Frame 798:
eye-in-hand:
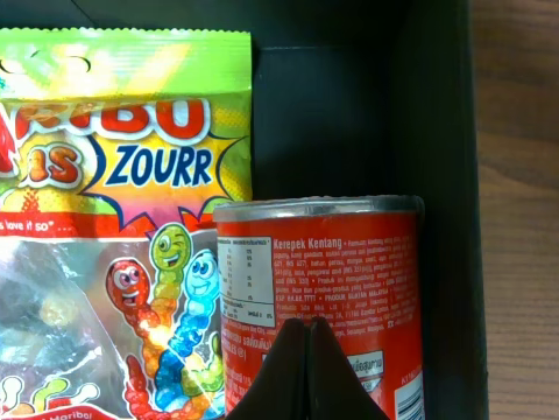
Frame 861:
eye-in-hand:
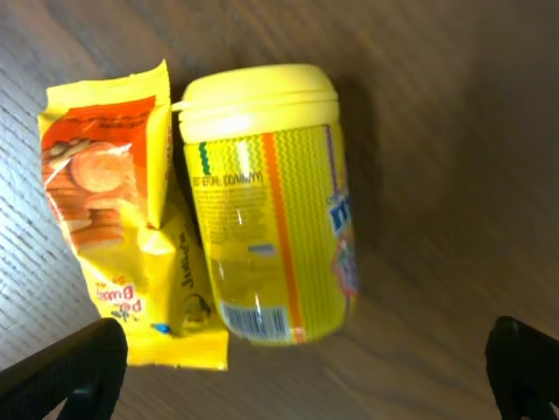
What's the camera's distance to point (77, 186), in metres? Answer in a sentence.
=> From the look of it, point (77, 186) is 0.132 metres from the camera.
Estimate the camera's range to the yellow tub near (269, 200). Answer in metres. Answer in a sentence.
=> The distance from the camera to the yellow tub near (269, 200) is 0.121 metres.
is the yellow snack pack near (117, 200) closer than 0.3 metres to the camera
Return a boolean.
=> true
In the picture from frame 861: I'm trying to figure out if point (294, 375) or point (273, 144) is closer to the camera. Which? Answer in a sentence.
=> Measured from the camera, the closer of point (294, 375) and point (273, 144) is point (273, 144).
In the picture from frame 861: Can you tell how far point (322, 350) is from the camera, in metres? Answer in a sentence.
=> The range from the camera to point (322, 350) is 0.198 metres.
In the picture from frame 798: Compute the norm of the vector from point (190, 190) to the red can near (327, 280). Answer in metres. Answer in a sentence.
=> The segment joining point (190, 190) and the red can near (327, 280) has a length of 0.071 metres.
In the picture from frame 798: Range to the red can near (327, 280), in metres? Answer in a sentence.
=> The red can near (327, 280) has a depth from the camera of 0.098 metres.
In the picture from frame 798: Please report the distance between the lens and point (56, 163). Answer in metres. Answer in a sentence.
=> The distance from the camera to point (56, 163) is 0.129 metres.
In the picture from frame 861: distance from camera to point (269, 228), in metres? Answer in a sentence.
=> From where the picture was taken, point (269, 228) is about 0.122 metres away.
